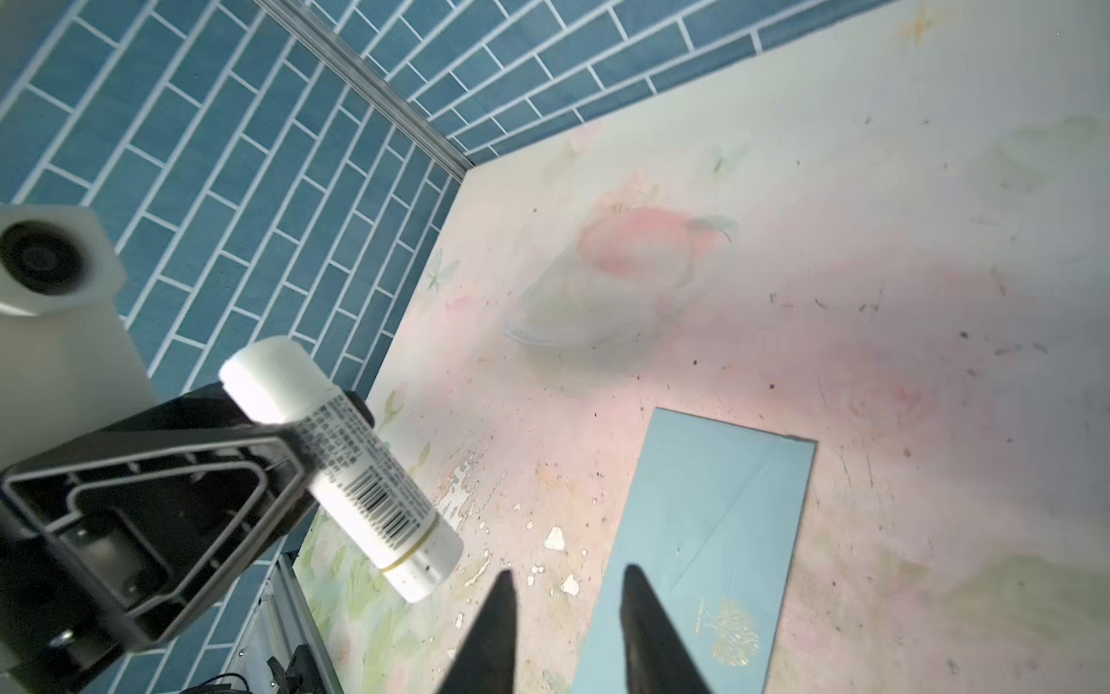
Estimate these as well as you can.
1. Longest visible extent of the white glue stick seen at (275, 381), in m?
It's about 0.093 meters long.
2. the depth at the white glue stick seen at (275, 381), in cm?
It's about 11.7 centimeters away.
